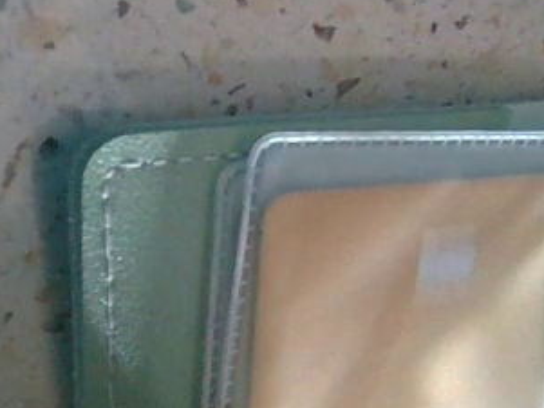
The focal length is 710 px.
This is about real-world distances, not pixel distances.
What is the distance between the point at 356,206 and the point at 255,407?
0.088 ft

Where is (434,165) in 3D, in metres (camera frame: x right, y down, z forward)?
(0.019, -0.004, 0.089)

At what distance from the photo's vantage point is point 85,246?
0.071 m

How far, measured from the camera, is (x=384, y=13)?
0.093 meters

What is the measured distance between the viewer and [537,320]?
106mm

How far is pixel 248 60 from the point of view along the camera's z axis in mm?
83

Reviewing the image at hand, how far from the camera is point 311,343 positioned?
8.5cm

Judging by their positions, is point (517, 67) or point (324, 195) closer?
point (324, 195)

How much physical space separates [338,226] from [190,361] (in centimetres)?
2.3

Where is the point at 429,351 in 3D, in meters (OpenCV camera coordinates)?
(0.021, 0.020, 0.095)

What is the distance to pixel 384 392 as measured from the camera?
9.3 centimetres

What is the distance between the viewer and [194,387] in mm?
81

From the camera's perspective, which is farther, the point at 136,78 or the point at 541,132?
the point at 541,132

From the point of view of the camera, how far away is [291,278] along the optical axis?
82mm

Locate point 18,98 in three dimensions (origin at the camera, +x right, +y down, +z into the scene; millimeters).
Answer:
(-25, -11, 69)

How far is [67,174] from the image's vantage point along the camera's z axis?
2.89 inches

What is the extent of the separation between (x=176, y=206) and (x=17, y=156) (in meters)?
0.017

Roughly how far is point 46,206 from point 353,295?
38mm

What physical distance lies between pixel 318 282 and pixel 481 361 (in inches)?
1.26

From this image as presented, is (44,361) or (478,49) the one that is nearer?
(44,361)
